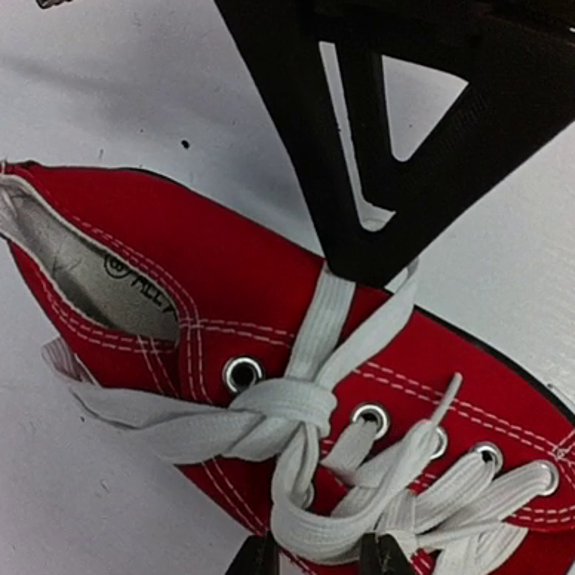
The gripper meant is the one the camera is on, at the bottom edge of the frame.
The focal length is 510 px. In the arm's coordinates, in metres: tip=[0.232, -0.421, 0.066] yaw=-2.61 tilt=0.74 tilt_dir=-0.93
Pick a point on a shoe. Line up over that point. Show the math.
Shoe: pixel (332, 412)
Going straight down, the gripper lands at: (330, 544)
Gap right in the picture ~ 0.000 m
Gap up in the picture ~ 0.029 m
Picture right, in the arm's axes = (cos(yaw), sin(yaw)) = (cos(-2.61), sin(-2.61)) = (-0.862, -0.507)
Picture up, in the arm's axes = (-sin(yaw), cos(yaw)) = (0.507, -0.862)
Move = gap right * picture right + gap up * picture up = 0.000 * (-0.862, -0.507) + 0.029 * (0.507, -0.862) = (0.015, -0.025) m
New position = tip + move = (0.232, -0.421) + (0.015, -0.025) = (0.247, -0.446) m
Distance to move = sqrt(0.015**2 + (-0.025)**2) = 0.029 m
Lined up already (within 0.02 m)? 0.029 >= 0.02, so no
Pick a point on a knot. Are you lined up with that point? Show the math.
Knot: pixel (294, 400)
Going straight down, the gripper lands at: (330, 544)
Gap right in the picture ~ -0.008 m
Gap up in the picture ~ 0.031 m
Picture right, in the arm's axes = (cos(yaw), sin(yaw)) = (cos(-2.61), sin(-2.61)) = (-0.862, -0.507)
Picture up, in the arm's axes = (-sin(yaw), cos(yaw)) = (0.507, -0.862)
Move = gap right * picture right + gap up * picture up = -0.008 * (-0.862, -0.507) + 0.031 * (0.507, -0.862) = (0.023, -0.023) m
New position = tip + move = (0.232, -0.421) + (0.023, -0.023) = (0.255, -0.444) m
Distance to move = sqrt(0.023**2 + (-0.023)**2) = 0.033 m
Lined up (within 0.02 m)? 0.033 >= 0.02, so no
